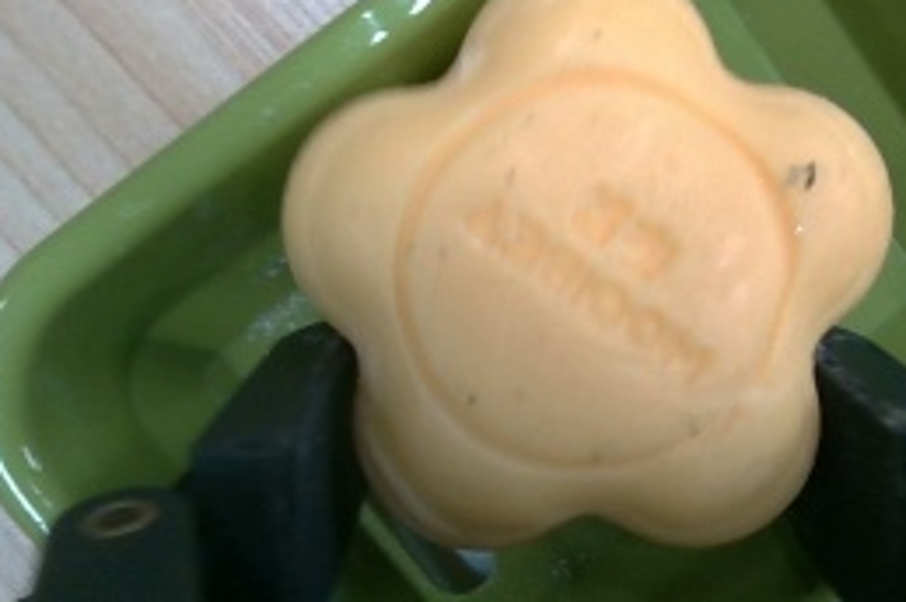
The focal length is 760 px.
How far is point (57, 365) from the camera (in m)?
0.08
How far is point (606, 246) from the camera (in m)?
0.07
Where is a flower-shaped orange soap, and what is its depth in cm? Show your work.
Location: (589, 218)
Opposite edges: (366, 459), (831, 105)
Apparent span = sqrt((831 - 366)^2 + (459 - 105)^2) = 584 px
Actual span ≈ 5.7 cm
Depth = focal length * actual span / apparent span = 760 * 5.7 / 584 = 7.4 cm
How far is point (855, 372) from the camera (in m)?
0.08
